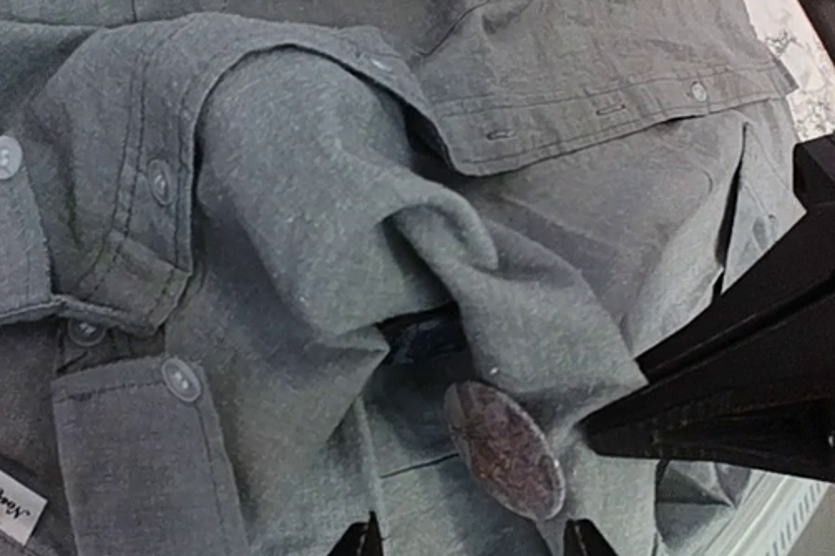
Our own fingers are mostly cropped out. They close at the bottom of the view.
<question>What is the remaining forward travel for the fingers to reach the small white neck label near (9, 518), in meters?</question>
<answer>0.009 m</answer>
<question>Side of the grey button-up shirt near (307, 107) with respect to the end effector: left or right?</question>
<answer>left</answer>
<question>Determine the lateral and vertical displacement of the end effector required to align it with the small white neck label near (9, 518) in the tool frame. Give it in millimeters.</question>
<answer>138 mm left, 33 mm down</answer>
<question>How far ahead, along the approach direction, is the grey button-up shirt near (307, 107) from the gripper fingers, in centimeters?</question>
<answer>4.5 cm</answer>
